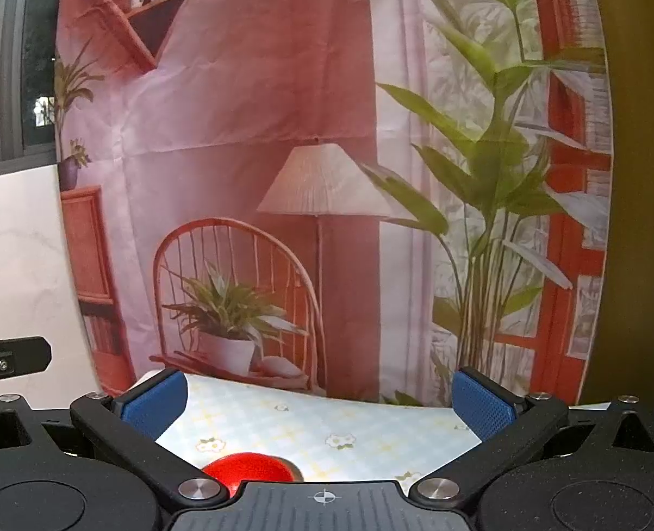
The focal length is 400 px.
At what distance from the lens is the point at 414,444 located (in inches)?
22.79

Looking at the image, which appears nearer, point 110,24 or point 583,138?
point 583,138

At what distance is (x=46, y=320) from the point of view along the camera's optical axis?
40.65 inches

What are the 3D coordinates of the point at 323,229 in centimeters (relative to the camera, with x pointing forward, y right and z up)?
(72.6, -0.6, 6.4)

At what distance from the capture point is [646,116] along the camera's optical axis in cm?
48.5

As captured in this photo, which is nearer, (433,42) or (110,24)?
(433,42)

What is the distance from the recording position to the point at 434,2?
55.1 centimetres

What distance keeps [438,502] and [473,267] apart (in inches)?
25.38

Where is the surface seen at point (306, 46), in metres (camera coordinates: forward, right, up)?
(0.642, -0.034, 0.385)

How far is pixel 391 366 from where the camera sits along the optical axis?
0.758 metres

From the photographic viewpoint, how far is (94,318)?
3.328 ft

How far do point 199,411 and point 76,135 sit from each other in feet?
2.479

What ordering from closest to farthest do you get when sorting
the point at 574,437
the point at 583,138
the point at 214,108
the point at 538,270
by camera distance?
the point at 574,437 → the point at 583,138 → the point at 538,270 → the point at 214,108

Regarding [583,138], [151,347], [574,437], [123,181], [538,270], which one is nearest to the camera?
[574,437]

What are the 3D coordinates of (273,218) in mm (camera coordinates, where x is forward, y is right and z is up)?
(753, -100, 87)

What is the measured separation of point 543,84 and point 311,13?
1.351ft

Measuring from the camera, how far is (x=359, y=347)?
77.1cm

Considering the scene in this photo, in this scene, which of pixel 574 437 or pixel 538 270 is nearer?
pixel 574 437

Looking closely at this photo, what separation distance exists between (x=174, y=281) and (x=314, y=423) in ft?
1.489

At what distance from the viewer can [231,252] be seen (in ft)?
2.632

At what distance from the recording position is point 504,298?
2.127ft

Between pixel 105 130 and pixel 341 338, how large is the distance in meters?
0.731

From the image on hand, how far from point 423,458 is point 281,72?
26.87 inches
